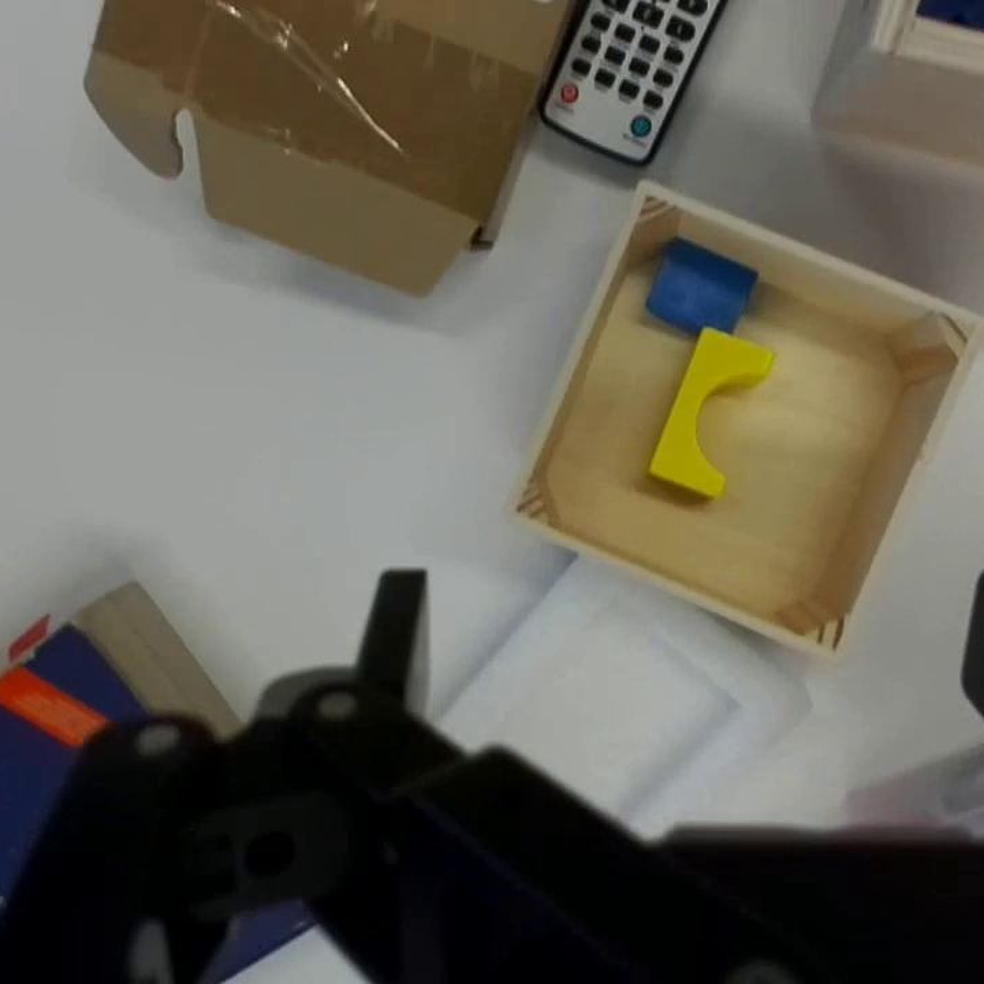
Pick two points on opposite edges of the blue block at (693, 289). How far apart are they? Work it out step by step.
True size ≈ 3.6 cm
Edges: (657, 273), (742, 310)
Size in pixels = sqrt((742 - 657)^2 + (310 - 273)^2) = 93 px
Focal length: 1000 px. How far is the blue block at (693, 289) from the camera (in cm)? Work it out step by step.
Distance from the camera = focal length * true size / size in pixels = 1000 * 3.6 / 93 = 38.7 cm
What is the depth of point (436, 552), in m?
0.462
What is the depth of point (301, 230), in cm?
38.3
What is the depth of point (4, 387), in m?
0.485
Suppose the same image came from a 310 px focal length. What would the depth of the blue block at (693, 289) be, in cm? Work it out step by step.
Distance from the camera = focal length * true size / size in pixels = 310 * 3.6 / 93 = 12.0 cm
